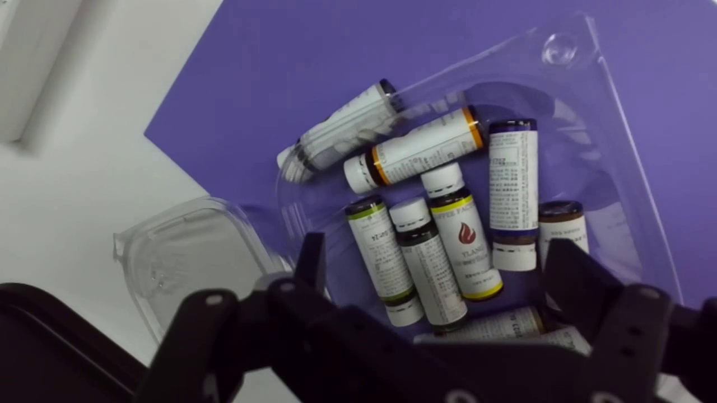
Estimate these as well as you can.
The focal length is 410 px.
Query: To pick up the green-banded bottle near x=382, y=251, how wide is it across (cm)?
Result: ~2 centimetres
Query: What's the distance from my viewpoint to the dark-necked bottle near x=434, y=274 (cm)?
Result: ~23 centimetres
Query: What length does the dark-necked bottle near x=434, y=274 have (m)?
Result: ~0.08 metres
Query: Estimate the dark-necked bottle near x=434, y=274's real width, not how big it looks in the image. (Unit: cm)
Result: ~2 centimetres
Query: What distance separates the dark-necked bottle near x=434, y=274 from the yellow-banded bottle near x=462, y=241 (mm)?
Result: ~25 millimetres
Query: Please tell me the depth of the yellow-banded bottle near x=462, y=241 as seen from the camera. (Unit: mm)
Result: ~224 millimetres
